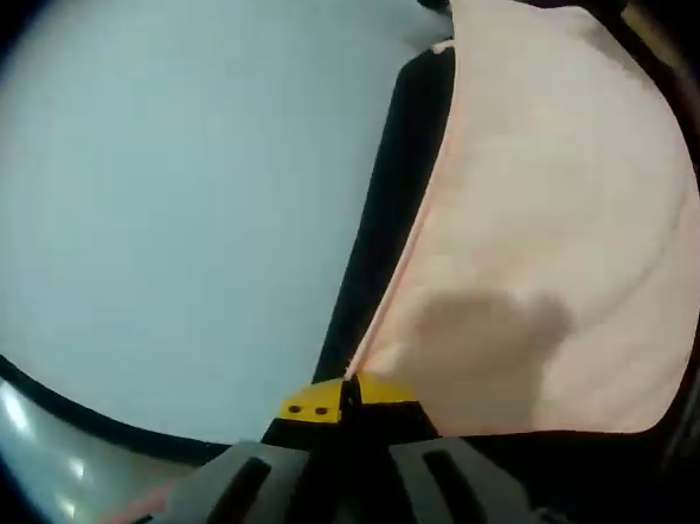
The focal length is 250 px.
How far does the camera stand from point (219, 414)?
1.584 ft

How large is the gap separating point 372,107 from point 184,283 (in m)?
0.653

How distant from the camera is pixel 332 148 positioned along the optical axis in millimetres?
570

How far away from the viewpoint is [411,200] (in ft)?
1.528

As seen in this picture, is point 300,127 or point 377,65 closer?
point 300,127

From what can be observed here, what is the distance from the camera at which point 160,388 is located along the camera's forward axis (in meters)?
0.405

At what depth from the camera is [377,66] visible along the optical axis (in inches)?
23.66

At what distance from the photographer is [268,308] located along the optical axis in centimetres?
53.6

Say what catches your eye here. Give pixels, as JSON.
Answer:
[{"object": "pale peach cloth towel", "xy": [553, 219]}]

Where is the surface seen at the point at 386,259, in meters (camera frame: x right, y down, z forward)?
(0.071, -0.005, 0.487)

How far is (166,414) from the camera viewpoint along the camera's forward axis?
0.407m

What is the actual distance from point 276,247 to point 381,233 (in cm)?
22.9

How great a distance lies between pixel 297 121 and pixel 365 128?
18.8 centimetres

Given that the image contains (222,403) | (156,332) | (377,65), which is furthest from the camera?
(377,65)

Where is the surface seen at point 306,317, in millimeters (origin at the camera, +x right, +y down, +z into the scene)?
(-105, 133, 586)

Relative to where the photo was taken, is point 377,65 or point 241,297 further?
point 377,65

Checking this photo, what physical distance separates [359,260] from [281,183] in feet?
0.809

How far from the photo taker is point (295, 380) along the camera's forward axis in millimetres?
587
